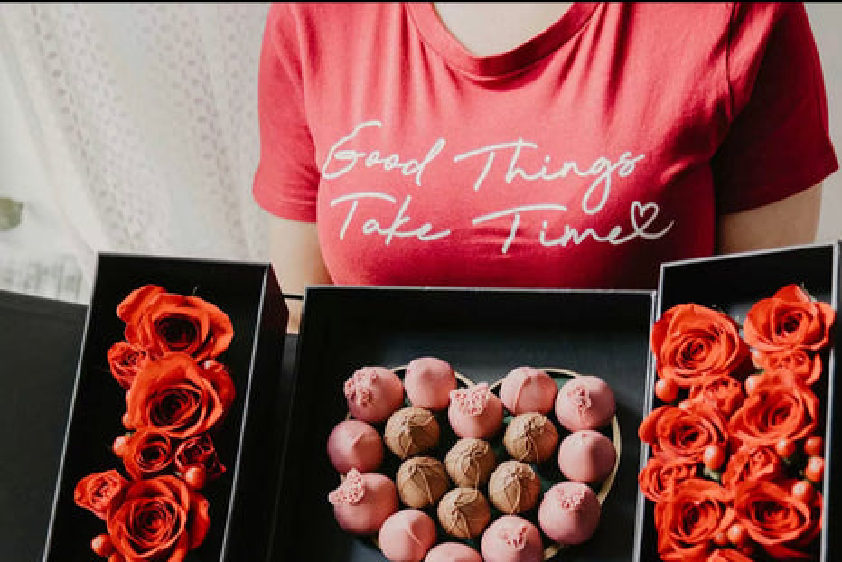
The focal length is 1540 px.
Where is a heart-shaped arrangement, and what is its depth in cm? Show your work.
Location: (472, 472)
Endpoints: (342, 479), (617, 461)
Span in pixels = sqrt((617 - 342)^2 + (479 - 461)^2) = 276 px
Actual span ≈ 19.0 cm
Distance from the camera = focal length * actual span / span in pixels = 1540 * 19.0 / 276 = 106.0 cm
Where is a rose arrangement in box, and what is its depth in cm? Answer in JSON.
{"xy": [739, 440], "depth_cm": 97.6}
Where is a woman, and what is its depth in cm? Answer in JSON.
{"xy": [548, 212], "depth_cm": 105.9}
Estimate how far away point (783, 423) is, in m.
0.96
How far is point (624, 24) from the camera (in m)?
1.04
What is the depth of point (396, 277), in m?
1.12
